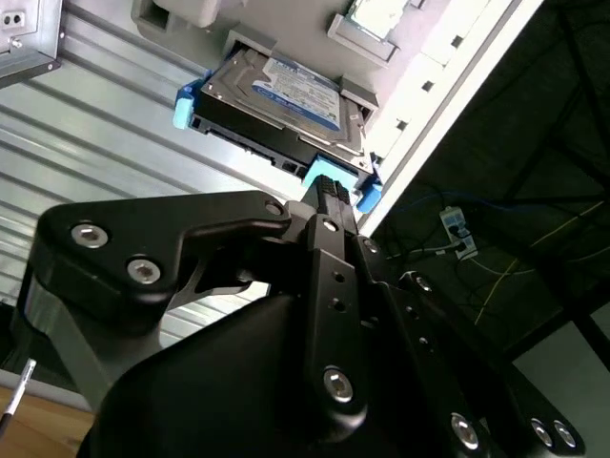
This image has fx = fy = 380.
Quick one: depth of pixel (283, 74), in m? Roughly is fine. It's 0.26 m away.
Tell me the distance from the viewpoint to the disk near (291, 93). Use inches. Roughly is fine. I'd say 9 in.
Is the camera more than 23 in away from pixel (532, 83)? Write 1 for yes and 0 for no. 1
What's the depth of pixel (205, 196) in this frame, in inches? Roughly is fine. Approximately 4 in.
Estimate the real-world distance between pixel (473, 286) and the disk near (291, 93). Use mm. About 1457 mm apart.
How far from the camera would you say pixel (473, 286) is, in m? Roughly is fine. The camera is 1.49 m from pixel (473, 286).
